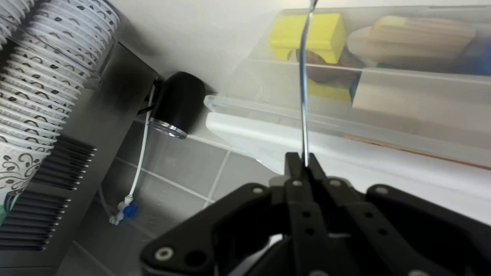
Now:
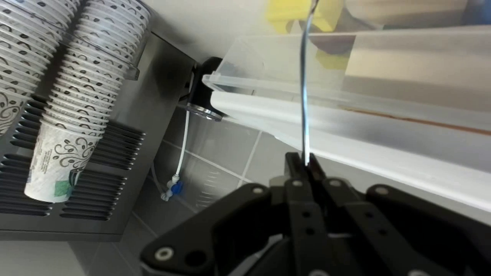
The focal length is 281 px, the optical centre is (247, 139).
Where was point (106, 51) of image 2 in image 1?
[67, 56]
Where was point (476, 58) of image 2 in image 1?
[476, 103]
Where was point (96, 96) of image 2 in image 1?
[49, 106]
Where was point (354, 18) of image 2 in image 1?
[350, 54]
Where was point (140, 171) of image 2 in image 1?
[87, 191]
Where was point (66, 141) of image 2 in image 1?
[6, 157]
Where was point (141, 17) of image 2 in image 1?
[110, 22]
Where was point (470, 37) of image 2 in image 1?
[470, 85]
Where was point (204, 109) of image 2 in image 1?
[169, 125]
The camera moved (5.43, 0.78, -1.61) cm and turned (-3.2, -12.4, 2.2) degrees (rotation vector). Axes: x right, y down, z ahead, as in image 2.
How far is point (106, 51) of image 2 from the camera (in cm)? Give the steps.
Same point in image 1: (67, 56)
Lens distortion: small
Without the rotation = (67, 56) rotated by (3.2, 12.4, -2.2) degrees = (138, 54)
Shift in x = 138 - 106 = 32 px
Pixels from centre = 138 - 247 = -109 px
Depth = (focal length × move right - pixels from centre × move ahead) / shift = (281 × 5.43 - (-109) × (-1.61)) / 32 = (1525.83 - 175.49) / 32 = 1350.34 / 32 = 42.2 cm
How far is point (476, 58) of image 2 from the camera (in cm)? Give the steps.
Same point in image 1: (476, 103)
Lens distortion: small
Without the rotation = (476, 103) rotated by (3.2, 12.4, -2.2) degrees = (603, 63)
Shift in x = 603 - 476 = 127 px
Pixels from centre = 603 - 247 = 356 px
Depth = (focal length × move right - pixels from centre × move ahead) / shift = (281 × 5.43 - 356 × (-1.61)) / 127 = (1525.83 - (-573.16)) / 127 = 2098.99 / 127 = 16.5 cm
